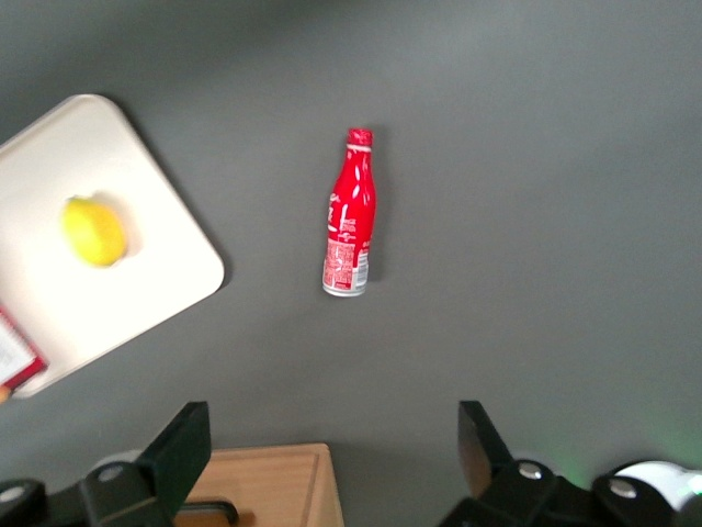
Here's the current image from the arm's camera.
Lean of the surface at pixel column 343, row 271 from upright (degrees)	83°
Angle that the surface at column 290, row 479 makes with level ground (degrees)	89°
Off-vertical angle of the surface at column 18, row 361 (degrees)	66°
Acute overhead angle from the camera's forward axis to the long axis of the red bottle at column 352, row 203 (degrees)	3°
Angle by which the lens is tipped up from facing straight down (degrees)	18°
